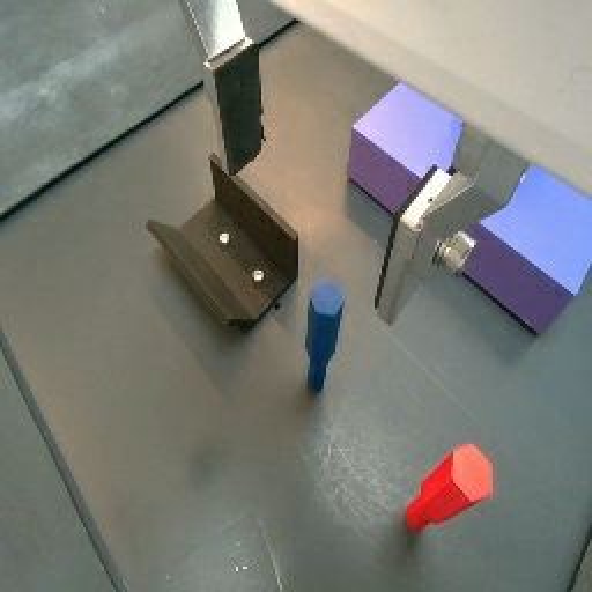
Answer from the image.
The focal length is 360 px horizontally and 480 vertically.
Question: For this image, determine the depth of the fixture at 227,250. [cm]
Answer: ~36.5 centimetres

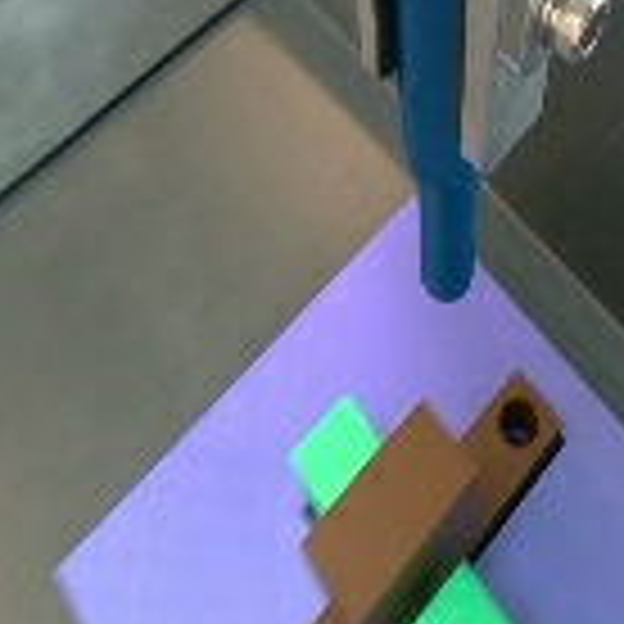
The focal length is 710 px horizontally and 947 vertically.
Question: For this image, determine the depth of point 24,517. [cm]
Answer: ~42.4 centimetres

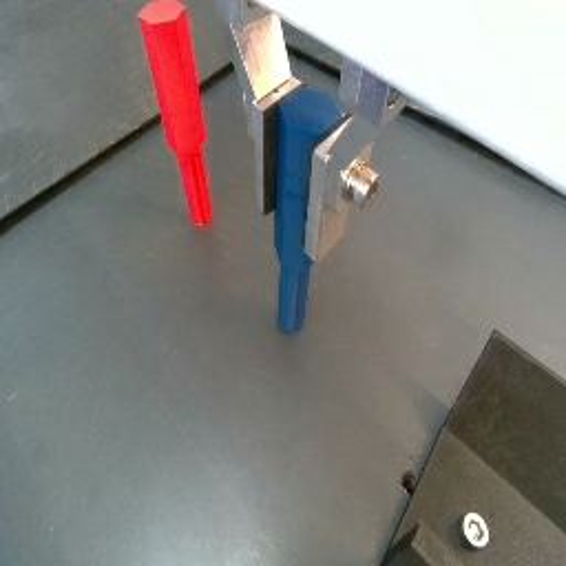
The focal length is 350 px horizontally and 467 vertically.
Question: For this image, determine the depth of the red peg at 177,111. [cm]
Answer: ~18.4 centimetres

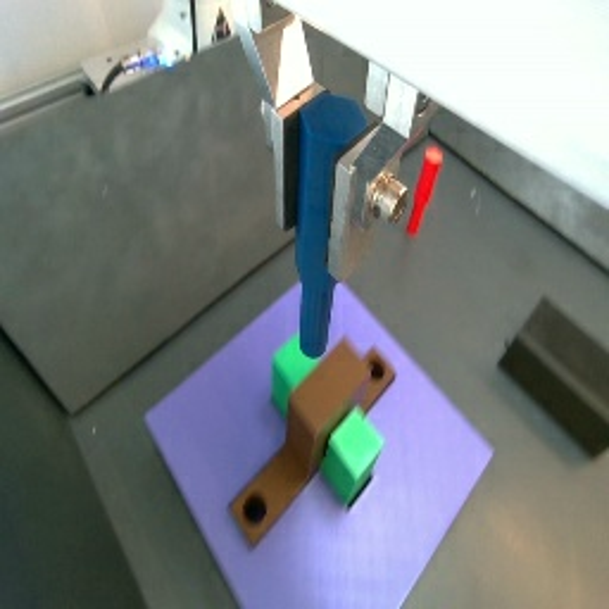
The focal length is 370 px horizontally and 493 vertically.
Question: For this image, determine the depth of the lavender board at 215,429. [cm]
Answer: ~33.5 centimetres

